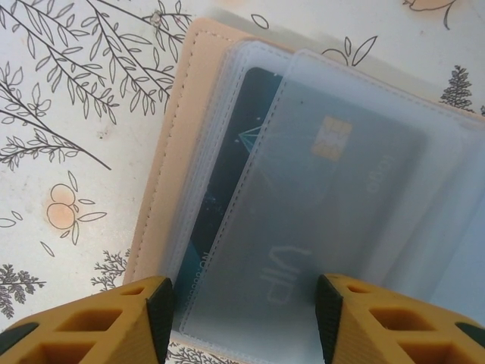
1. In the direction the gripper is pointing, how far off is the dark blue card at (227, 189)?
Roughly 0.008 meters
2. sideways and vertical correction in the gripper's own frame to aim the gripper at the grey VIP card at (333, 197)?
0.026 meters to the right and 0.030 meters up
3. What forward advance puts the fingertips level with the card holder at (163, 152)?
Roughly 0.018 meters
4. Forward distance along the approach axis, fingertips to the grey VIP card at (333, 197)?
Roughly 0.007 meters
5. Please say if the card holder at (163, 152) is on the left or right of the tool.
Left
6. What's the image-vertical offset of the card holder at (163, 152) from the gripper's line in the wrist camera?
0.039 meters up
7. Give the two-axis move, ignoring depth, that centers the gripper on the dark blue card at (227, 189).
0.005 meters to the left and 0.031 meters up
